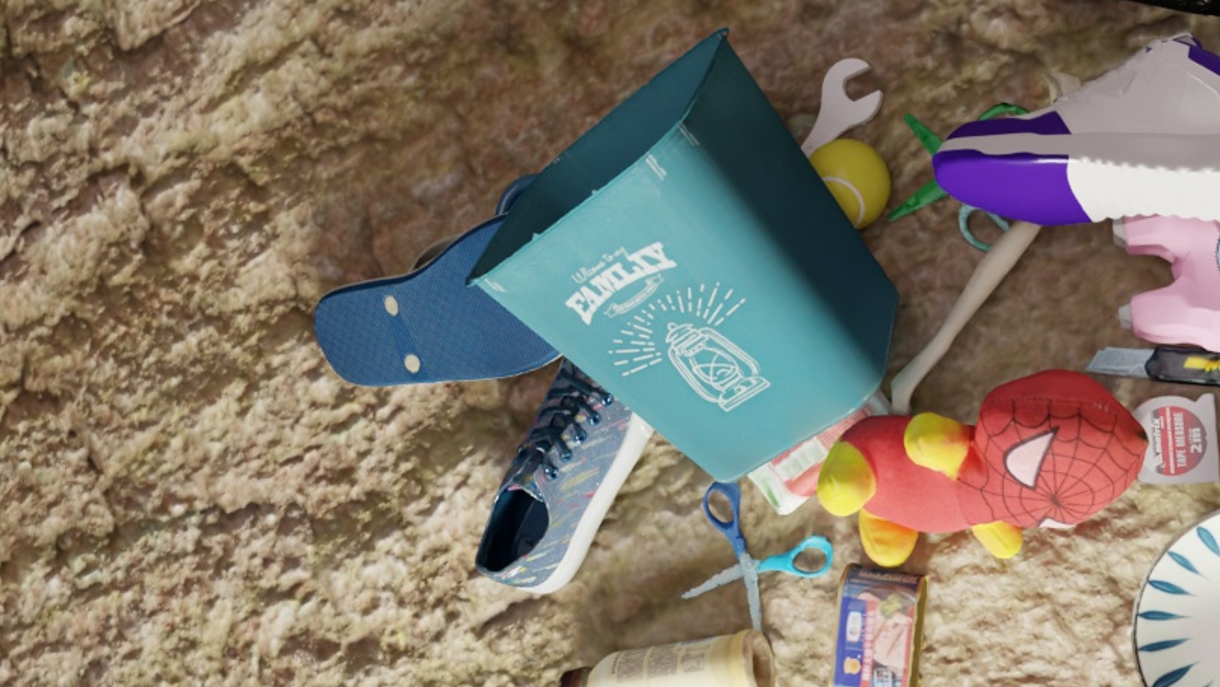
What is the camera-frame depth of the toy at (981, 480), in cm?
93.6
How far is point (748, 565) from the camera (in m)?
1.037
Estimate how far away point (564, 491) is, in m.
1.009
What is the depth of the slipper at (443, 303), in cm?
108.6
